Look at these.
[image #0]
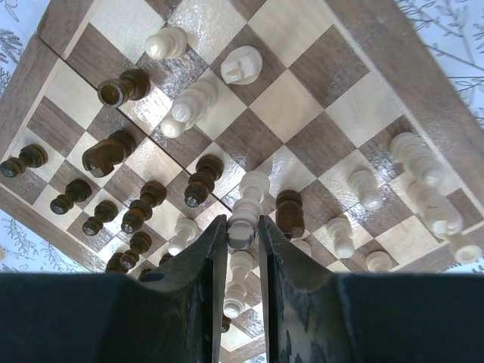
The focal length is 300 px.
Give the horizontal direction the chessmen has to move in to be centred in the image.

Right

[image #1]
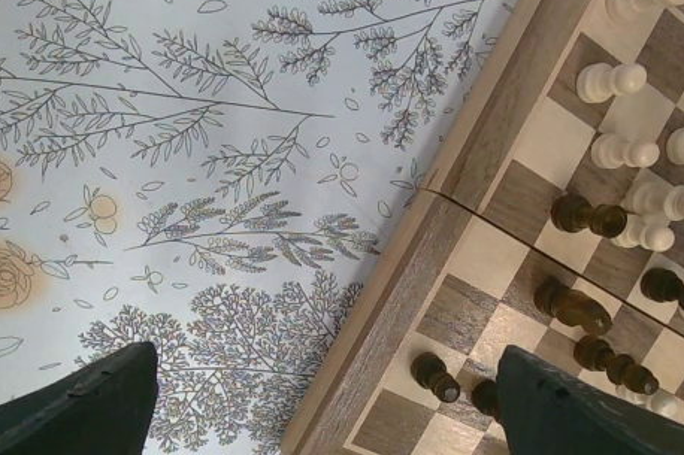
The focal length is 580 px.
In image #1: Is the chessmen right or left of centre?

Right

